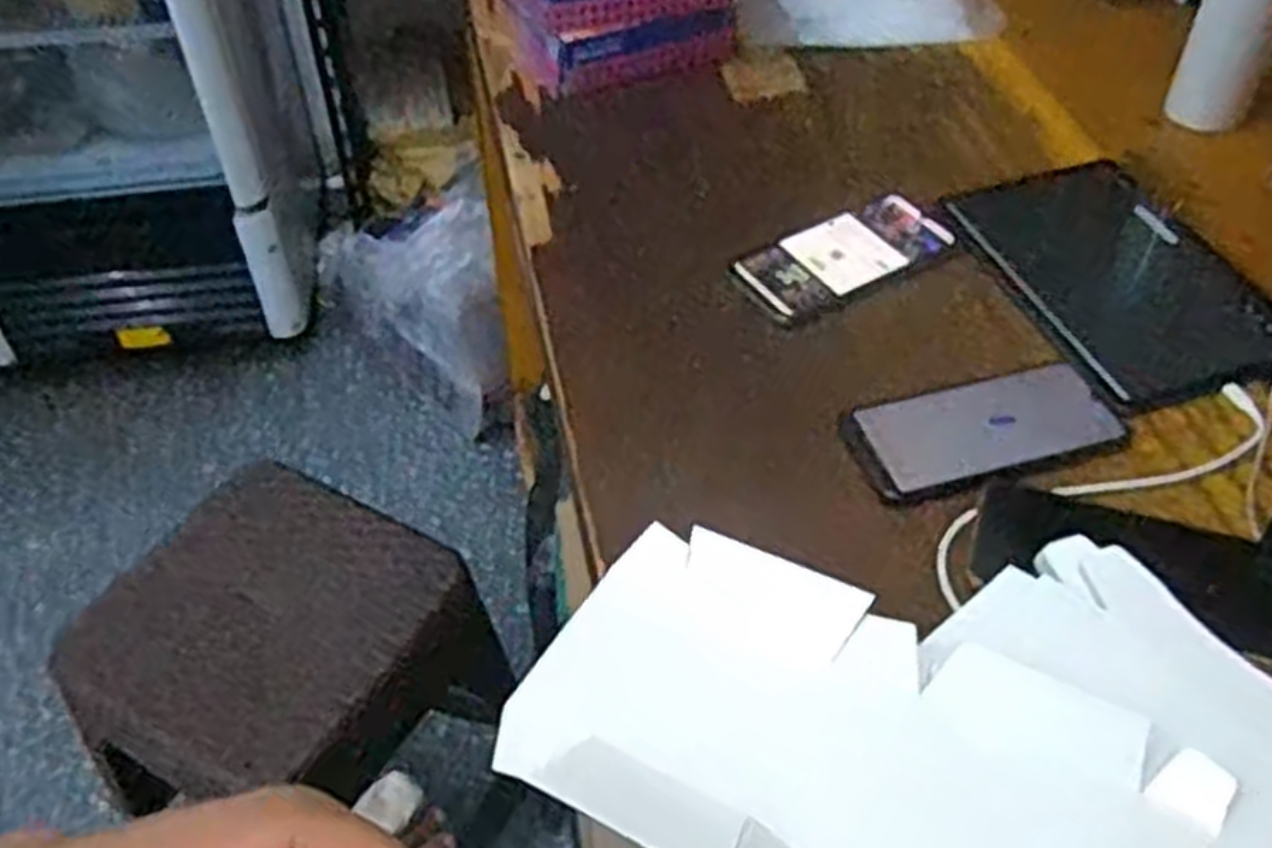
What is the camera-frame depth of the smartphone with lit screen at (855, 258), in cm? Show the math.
Edges: (755, 298), (933, 216)
True span across the line of sight ≈ 14.4 cm
Span in the image = √((933 - 755)² + (298 - 216)²) = 196 px
Focal length ≈ 1110 px
Distance from the camera = focal length · true span / span in the image = 1110 · 14.4 / 196 = 81.6 cm
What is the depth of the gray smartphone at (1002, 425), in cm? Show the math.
Edges: (856, 462), (1109, 405)
True span across the line of sight ≈ 16.4 cm
Span in the image = √((1109 - 856)² + (462 - 405)²) = 259 px
Distance from the camera = focal length · true span / span in the image = 1110 · 16.4 / 259 = 70.3 cm
